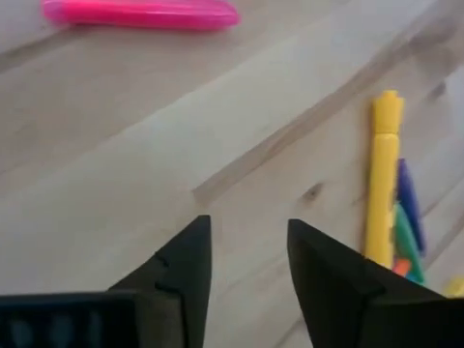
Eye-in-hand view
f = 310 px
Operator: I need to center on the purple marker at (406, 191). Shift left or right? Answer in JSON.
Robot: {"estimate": "right"}
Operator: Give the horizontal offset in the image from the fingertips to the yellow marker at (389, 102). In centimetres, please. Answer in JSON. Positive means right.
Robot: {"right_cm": 10.0}
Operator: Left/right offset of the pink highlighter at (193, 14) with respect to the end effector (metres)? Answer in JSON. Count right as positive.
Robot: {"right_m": -0.025}
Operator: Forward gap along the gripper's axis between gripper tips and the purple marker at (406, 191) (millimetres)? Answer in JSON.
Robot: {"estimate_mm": 112}
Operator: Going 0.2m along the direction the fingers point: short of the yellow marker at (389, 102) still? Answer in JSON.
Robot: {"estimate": false}
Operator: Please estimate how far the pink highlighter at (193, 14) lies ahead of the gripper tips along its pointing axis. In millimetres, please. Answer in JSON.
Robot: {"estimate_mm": 69}
